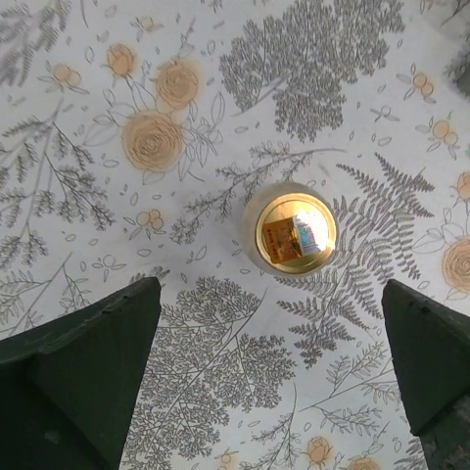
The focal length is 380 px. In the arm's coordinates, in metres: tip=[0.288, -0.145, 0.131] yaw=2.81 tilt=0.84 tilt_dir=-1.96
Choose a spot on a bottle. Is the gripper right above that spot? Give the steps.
Bottle: at (288, 220)
Where the gripper would land: (266, 279)
Error right in the picture ~ 0.010 m
Error up in the picture ~ 0.027 m
Picture right, in the arm's axes = (cos(yaw), sin(yaw)) = (cos(2.81), sin(2.81)) = (-0.946, 0.326)
Picture up, in the arm's axes = (-sin(yaw), cos(yaw)) = (-0.326, -0.946)
Move = error right * picture right + error up * picture up = 0.010 * (-0.946, 0.326) + 0.027 * (-0.326, -0.946) = (-0.018, -0.022) m
Target = tip + move = (0.288, -0.145) + (-0.018, -0.022) = (0.270, -0.167) m
Length of the move = sqrt((-0.018)**2 + (-0.022)**2) = 0.028 m
Lined up (within 0.02 m)? 0.028 >= 0.02, so no
